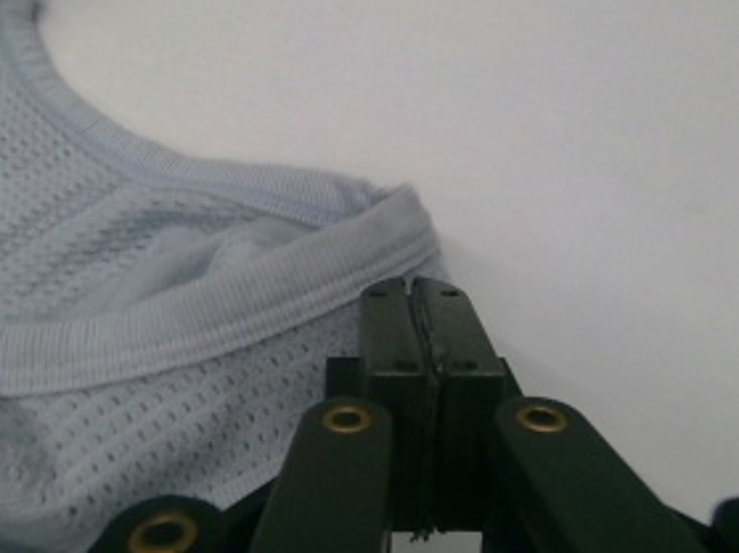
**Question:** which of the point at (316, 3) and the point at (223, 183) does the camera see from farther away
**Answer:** The point at (316, 3) is further away.

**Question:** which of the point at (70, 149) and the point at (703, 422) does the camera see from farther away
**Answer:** The point at (70, 149) is further away.

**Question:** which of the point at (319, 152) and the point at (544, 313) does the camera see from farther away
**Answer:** The point at (319, 152) is further away.

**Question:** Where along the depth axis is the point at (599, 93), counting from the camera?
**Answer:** Looks like 17.9 cm.

